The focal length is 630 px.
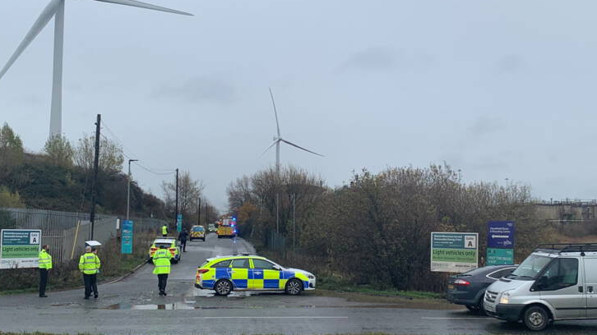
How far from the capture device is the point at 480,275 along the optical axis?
57.2 ft

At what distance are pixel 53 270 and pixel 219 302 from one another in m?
9.11

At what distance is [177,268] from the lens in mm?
35962

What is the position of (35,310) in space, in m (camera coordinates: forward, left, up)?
(17.32, 7.12, -3.89)

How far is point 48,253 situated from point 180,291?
479 cm

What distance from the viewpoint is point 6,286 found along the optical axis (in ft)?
75.2

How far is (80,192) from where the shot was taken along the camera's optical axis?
61559 mm

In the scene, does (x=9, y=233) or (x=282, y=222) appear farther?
(x=282, y=222)

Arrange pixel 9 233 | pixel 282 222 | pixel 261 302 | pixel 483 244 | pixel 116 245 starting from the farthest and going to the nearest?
pixel 282 222, pixel 116 245, pixel 483 244, pixel 9 233, pixel 261 302

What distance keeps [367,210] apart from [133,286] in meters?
9.99

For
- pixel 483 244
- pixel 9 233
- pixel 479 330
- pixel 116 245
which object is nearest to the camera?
pixel 479 330

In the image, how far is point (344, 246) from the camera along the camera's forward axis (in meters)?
26.8

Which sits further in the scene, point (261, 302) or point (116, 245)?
point (116, 245)

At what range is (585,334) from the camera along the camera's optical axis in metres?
12.9

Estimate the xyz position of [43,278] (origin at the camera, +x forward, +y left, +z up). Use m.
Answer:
(21.01, 8.40, -3.67)

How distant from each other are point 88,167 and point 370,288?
49.7 meters

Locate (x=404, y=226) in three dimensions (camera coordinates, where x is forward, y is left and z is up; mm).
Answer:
(26001, -4343, -2417)

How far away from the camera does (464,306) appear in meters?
19.2

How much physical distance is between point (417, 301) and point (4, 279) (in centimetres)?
1463

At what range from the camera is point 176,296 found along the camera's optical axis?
21055 mm

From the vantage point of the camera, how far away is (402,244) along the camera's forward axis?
25816mm

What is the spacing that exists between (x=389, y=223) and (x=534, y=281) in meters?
12.1

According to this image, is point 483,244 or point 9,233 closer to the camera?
point 9,233
